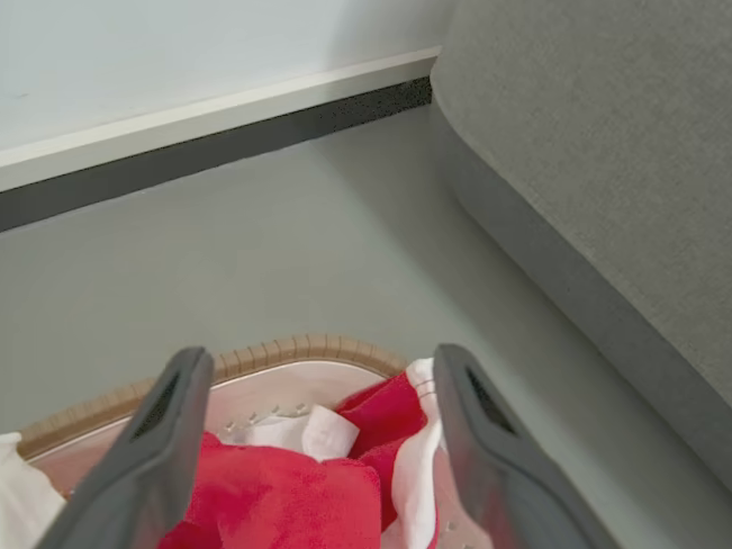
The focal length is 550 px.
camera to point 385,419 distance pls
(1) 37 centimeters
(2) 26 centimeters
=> (2) 26 centimeters
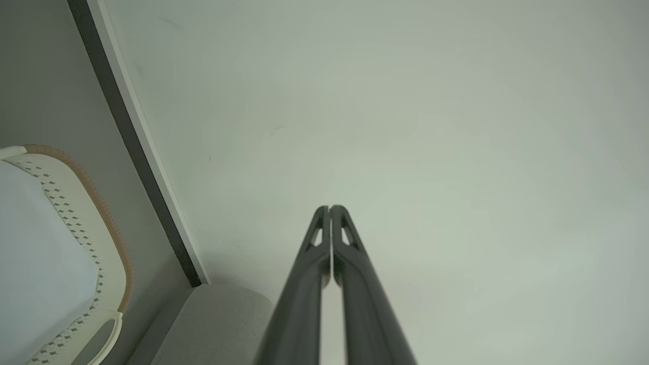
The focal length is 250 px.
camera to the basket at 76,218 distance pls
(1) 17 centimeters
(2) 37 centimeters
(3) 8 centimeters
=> (2) 37 centimeters
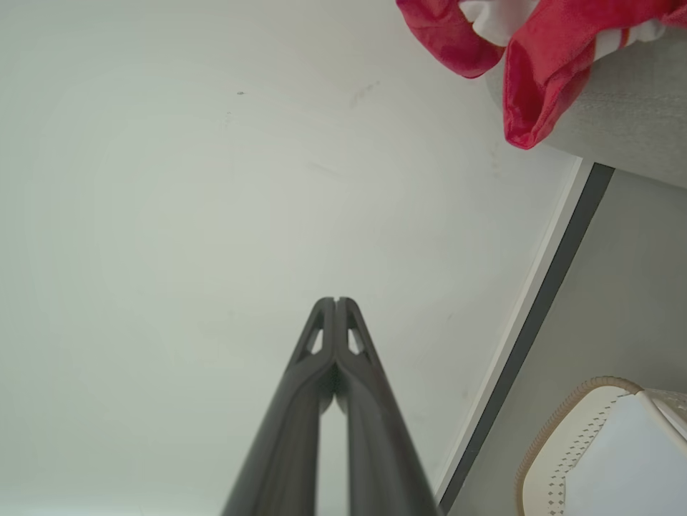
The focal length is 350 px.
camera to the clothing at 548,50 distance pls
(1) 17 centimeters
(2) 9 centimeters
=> (1) 17 centimeters
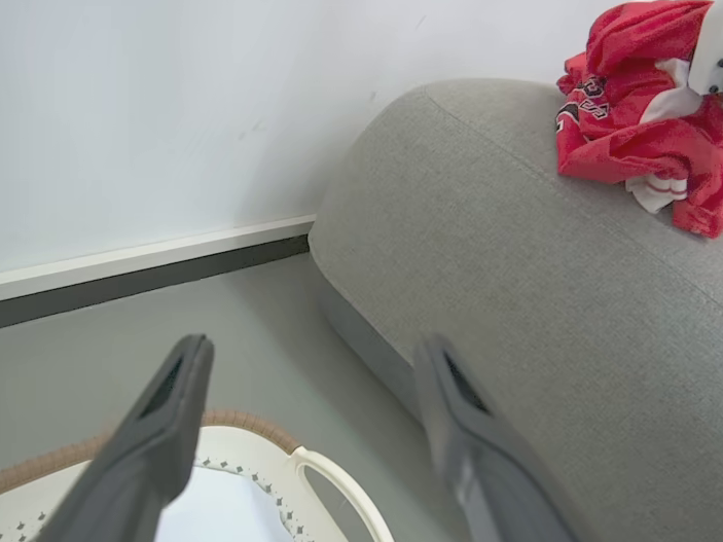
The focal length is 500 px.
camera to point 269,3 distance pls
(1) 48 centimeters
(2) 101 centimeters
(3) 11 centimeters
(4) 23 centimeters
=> (1) 48 centimeters
